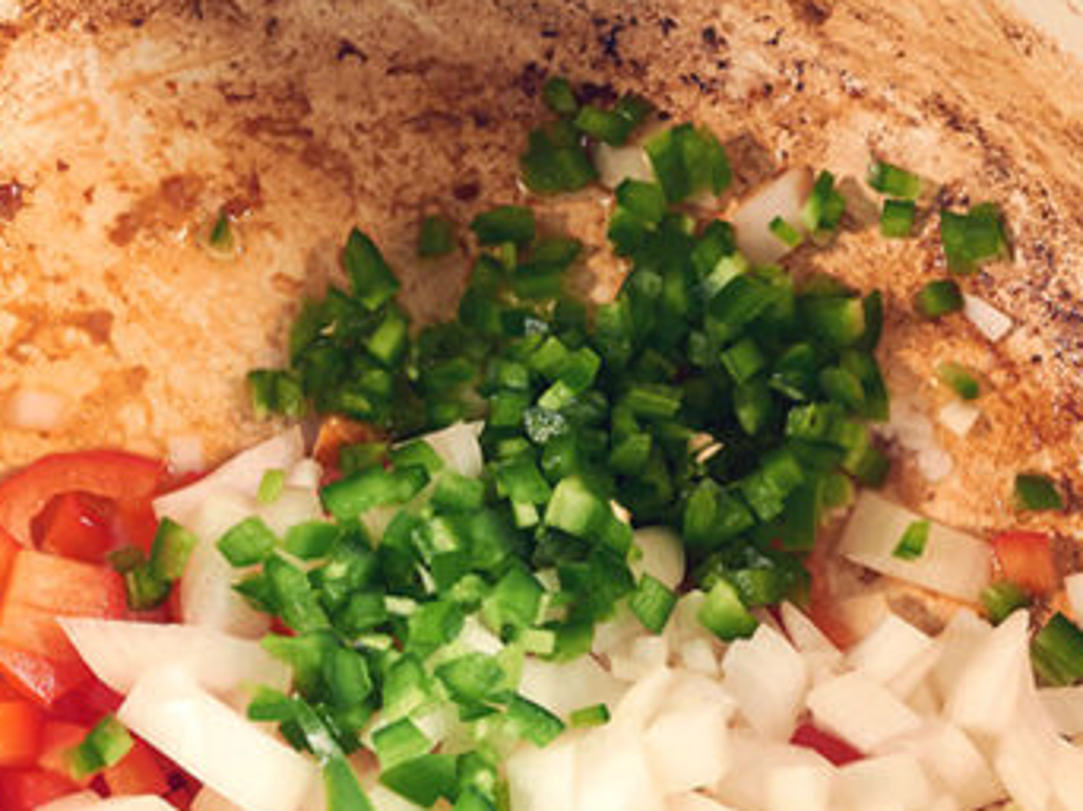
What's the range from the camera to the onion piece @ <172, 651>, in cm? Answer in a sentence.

The distance between the lens and the onion piece @ <172, 651> is 39.4 cm.

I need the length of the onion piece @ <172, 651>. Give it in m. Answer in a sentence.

Measured end to end, the onion piece @ <172, 651> is approximately 0.026 m.

